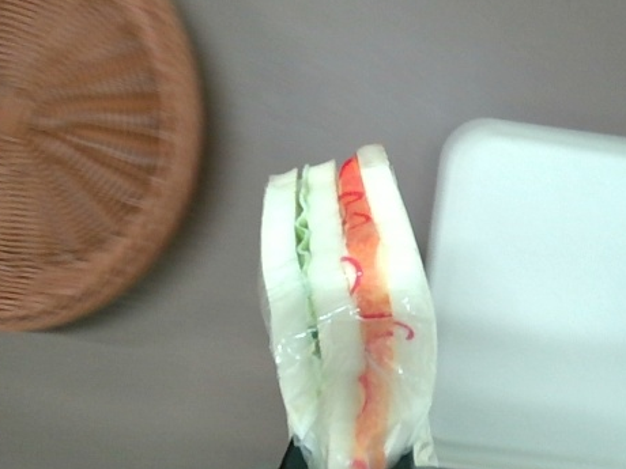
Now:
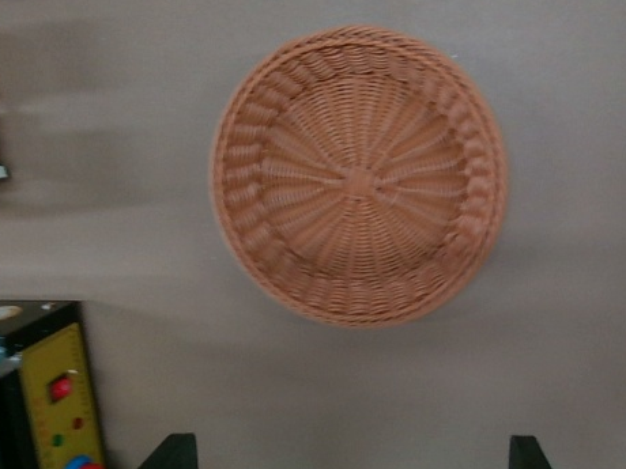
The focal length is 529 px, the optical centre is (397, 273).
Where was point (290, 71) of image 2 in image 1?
out of view
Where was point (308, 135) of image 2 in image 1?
out of view
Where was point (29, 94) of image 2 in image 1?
out of view
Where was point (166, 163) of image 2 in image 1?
out of view
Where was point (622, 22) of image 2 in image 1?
out of view
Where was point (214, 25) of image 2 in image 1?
out of view
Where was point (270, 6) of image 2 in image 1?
out of view
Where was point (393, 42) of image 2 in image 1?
out of view
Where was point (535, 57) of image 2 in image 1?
out of view
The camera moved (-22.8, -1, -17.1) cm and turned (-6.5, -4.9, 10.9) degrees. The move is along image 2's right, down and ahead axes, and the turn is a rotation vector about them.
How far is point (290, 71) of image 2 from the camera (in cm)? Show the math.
Match in image 1: out of view, so can't triangulate
Depth ≈ 50.9 cm
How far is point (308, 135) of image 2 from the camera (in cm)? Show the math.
Match in image 1: out of view, so can't triangulate
Depth ≈ 55.5 cm
